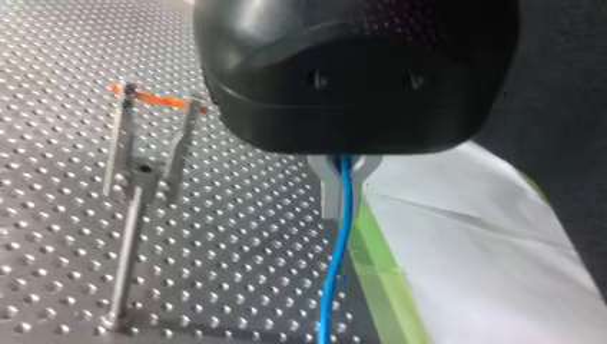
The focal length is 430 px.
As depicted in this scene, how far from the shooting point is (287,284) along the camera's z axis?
0.351 m

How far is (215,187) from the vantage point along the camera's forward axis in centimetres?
41.0

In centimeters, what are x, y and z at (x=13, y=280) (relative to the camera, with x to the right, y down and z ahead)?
(-18.3, 5.9, 27.0)

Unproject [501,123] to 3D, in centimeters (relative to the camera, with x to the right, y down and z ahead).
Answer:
(33.9, -10.8, 76.7)

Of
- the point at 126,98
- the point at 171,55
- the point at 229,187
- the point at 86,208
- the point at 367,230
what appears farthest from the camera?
the point at 171,55

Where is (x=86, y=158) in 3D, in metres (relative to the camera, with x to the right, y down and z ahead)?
(-0.191, -0.023, 0.376)

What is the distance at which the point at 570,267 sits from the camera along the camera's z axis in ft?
1.869

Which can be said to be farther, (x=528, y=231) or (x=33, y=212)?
(x=528, y=231)

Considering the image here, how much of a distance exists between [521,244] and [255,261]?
0.376m

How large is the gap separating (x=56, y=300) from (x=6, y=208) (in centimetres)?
8.8

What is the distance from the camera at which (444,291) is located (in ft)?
1.381

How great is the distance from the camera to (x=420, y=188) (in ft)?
1.882

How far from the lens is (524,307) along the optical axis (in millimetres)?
455

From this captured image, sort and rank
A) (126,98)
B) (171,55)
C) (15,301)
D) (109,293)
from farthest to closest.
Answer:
(171,55) > (109,293) > (15,301) > (126,98)

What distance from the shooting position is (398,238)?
0.459 metres

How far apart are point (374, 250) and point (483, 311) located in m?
0.119

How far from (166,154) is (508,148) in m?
0.603

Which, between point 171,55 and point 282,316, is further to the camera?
point 171,55

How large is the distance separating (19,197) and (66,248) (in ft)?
0.205

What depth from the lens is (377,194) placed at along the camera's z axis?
0.513 m

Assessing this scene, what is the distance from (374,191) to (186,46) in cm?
34.5

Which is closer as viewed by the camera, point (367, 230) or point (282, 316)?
point (282, 316)

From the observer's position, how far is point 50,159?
1.178ft
